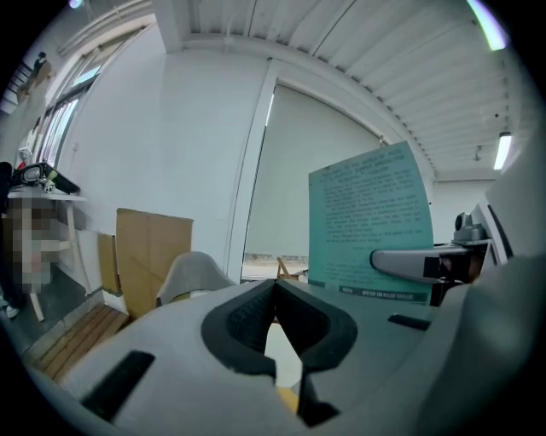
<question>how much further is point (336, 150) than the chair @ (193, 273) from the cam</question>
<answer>by 20.6 in</answer>
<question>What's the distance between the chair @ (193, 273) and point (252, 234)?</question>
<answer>22.2 in</answer>
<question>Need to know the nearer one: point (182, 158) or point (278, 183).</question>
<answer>Closer: point (182, 158)</answer>
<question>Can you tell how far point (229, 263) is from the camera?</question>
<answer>Point (229, 263) sits about 34.6 in away.</answer>
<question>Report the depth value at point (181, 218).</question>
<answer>Somewhere near 30.4 in.</answer>
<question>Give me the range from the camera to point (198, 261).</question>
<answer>About 31.1 in.</answer>
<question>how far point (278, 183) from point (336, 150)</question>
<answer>Just about 32.5 in.</answer>
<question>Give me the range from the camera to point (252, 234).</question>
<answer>Depth: 43.8 in.</answer>
